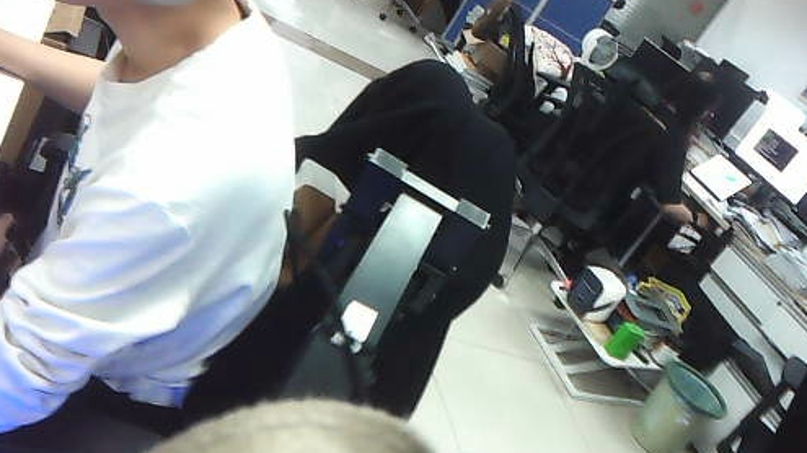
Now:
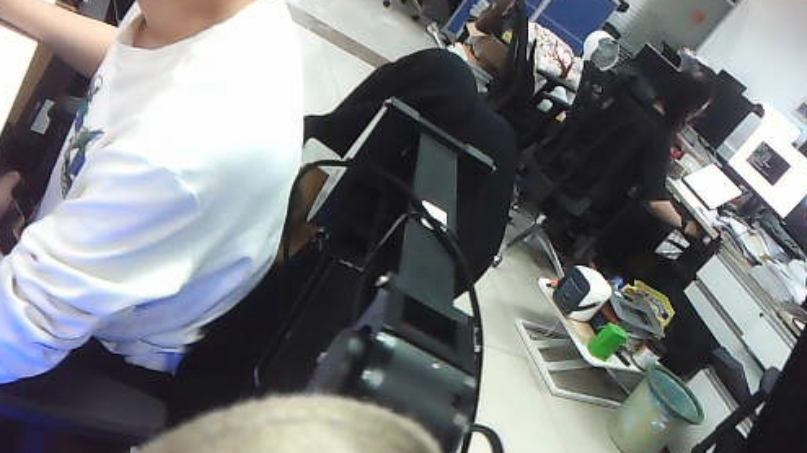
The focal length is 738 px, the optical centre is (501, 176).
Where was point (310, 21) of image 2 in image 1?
[307, 40]
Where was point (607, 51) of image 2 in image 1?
[606, 49]
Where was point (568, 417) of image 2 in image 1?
[590, 421]
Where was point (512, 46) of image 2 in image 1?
[510, 50]
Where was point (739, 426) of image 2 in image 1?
[764, 418]
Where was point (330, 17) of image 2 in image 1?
[326, 34]
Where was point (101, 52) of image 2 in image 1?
[89, 89]
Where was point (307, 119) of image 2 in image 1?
[299, 141]
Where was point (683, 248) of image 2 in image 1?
[696, 241]
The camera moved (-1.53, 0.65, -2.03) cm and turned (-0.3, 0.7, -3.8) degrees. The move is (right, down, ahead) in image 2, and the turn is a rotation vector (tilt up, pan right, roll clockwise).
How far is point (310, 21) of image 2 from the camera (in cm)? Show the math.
Match in image 1: (307, 40)
Lens distortion: small
With the camera's turn undone = (307, 40) rotated by (0.3, -0.7, 3.8) degrees = (307, 23)
Shift in x = 307 - 310 = -3 px, too small to triangulate
Depth by eye ≈ 475.0 cm
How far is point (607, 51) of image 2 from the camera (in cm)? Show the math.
Match in image 1: (606, 49)
Lens distortion: small
With the camera's turn undone = (606, 49) rotated by (0.3, -0.7, 3.8) degrees = (605, 52)
Shift in x = 605 - 607 = -2 px, too small to triangulate
Depth by eye ≈ 472.5 cm
